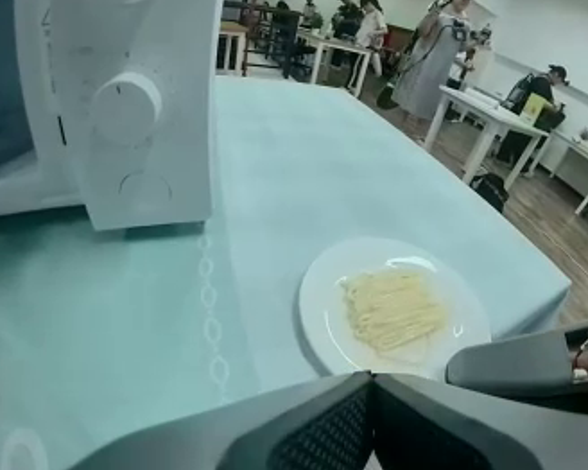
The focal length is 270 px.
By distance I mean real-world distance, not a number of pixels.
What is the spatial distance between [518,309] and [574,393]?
0.151 metres

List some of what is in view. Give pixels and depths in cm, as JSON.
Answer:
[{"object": "plate", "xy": [391, 307], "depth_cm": 18.7}]

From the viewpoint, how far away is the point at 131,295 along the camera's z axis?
185mm

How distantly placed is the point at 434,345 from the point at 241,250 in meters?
0.168

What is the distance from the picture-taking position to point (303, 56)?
465.0 centimetres

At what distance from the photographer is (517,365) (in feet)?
0.340

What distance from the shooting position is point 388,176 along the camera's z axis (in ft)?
1.189

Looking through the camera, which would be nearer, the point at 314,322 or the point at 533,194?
the point at 314,322

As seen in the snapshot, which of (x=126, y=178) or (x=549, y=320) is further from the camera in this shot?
(x=549, y=320)

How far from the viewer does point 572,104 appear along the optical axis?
2531 mm

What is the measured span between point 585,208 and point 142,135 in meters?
4.656

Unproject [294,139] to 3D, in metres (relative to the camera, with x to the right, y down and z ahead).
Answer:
(-0.002, -0.147, 0.413)

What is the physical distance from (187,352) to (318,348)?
8.1 cm

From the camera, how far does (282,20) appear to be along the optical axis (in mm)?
3523

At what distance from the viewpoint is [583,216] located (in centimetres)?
221.2

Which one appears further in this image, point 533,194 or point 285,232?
point 533,194

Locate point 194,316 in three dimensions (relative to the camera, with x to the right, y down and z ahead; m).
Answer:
(-0.067, 0.053, 0.180)

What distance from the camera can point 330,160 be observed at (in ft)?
1.221
